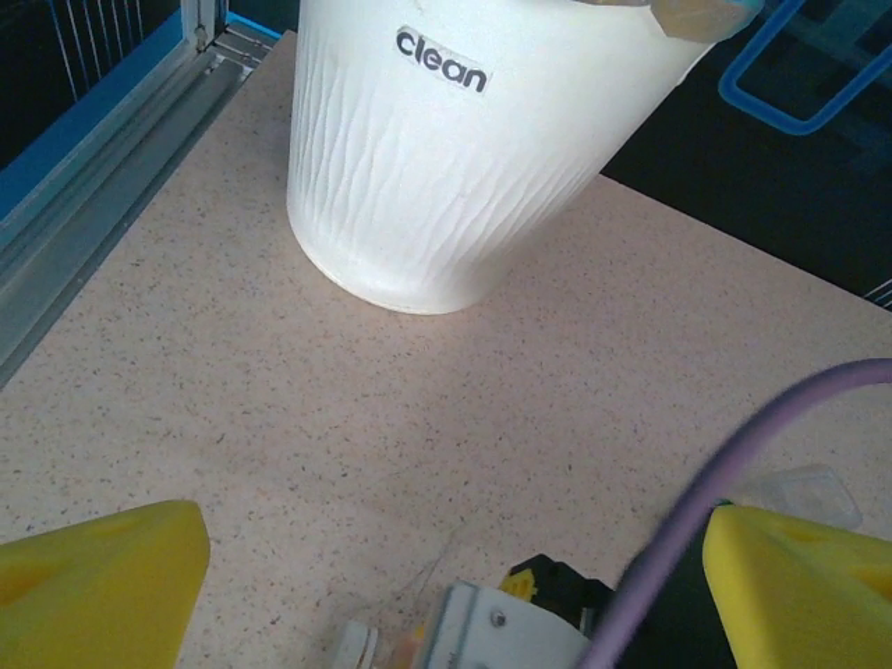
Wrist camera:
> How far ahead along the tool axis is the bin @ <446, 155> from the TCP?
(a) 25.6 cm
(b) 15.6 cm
a
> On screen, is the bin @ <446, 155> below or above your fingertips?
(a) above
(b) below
a
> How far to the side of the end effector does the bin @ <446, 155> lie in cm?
0.6 cm to the left
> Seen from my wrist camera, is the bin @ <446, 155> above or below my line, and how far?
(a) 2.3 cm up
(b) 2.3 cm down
a
